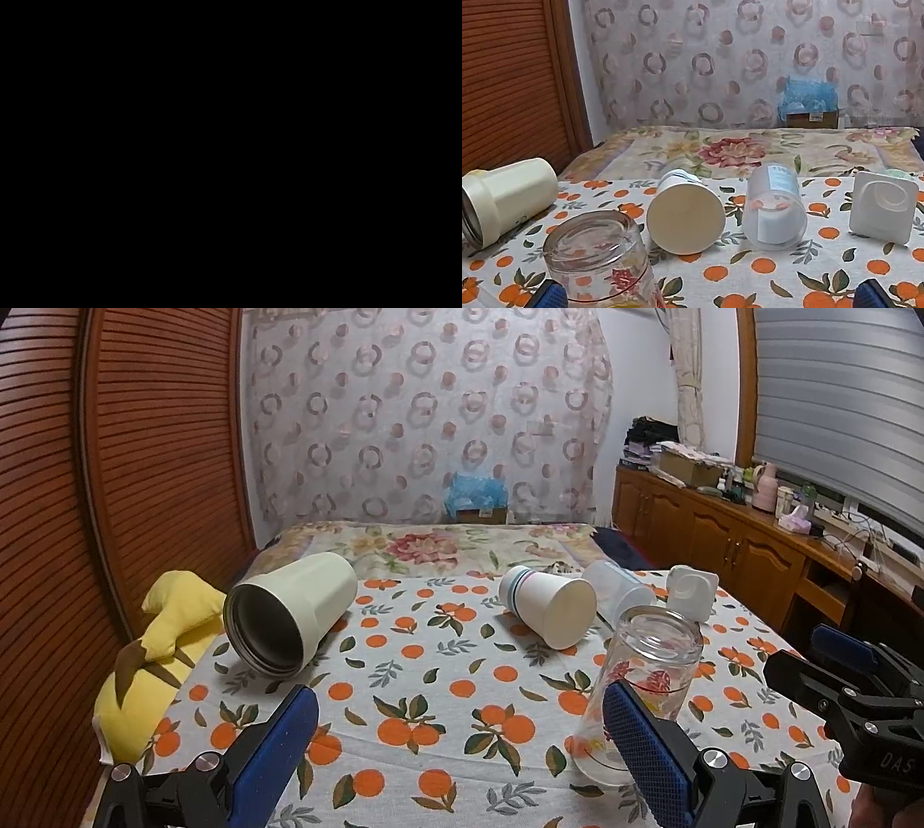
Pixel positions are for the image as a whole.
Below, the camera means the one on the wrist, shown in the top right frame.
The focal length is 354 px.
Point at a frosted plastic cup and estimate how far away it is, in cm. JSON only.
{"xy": [775, 213], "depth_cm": 30.9}
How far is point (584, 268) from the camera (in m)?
0.154
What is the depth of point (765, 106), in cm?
216.4
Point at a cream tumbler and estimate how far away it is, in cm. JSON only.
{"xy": [504, 201], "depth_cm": 36.2}
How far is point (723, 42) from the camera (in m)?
2.043
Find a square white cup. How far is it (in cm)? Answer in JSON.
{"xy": [884, 206], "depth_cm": 29.6}
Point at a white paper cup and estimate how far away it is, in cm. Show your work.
Pixel: (686, 215)
Edge pixels: (667, 252), (703, 183)
Size in pixels = √((703 − 667)² + (252 − 183)²) = 78 px
Real size ≈ 7.3 cm
Depth = focal length × real size ÷ size in pixels = 354 × 7.3 ÷ 78 = 33.1 cm
